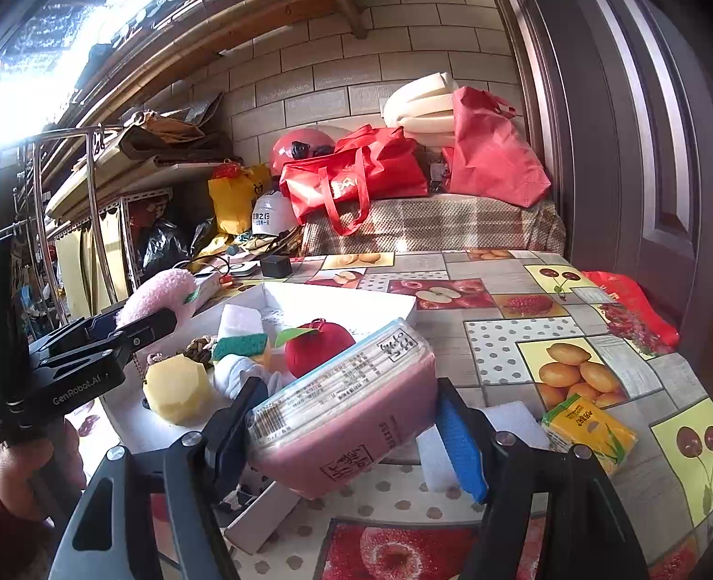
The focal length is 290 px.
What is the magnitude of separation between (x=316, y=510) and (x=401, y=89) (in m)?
0.93

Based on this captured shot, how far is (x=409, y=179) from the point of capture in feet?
2.38

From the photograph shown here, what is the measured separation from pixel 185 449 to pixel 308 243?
0.80 m

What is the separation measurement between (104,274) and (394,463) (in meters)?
1.04

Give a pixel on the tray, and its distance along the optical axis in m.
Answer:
(343, 293), 0.365 m

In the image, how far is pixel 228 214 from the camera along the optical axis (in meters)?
0.94

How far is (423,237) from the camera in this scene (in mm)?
742

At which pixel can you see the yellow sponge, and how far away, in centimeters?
(178, 389), 20.6 centimeters

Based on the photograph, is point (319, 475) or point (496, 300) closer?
point (319, 475)

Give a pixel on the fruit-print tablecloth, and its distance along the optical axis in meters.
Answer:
(515, 335), 0.298 meters

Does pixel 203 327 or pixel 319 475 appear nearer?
pixel 319 475

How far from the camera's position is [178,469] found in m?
0.05

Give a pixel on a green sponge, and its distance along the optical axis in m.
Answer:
[241,347], 0.272 m

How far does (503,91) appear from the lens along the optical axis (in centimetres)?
79.6

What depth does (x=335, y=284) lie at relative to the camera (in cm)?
51.6

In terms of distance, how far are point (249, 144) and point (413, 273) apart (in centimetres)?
100.5

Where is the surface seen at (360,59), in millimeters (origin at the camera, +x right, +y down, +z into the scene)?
(22, -919, 869)

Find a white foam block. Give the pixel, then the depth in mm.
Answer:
[515,419], 167 mm

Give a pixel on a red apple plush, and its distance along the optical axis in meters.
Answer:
(320, 347), 0.239 meters

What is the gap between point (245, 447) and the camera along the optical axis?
0.08 meters

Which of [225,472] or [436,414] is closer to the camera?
[225,472]

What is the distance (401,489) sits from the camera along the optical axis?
14.9 centimetres

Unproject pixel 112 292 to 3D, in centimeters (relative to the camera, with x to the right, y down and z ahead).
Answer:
(-84.4, -0.8, 72.9)
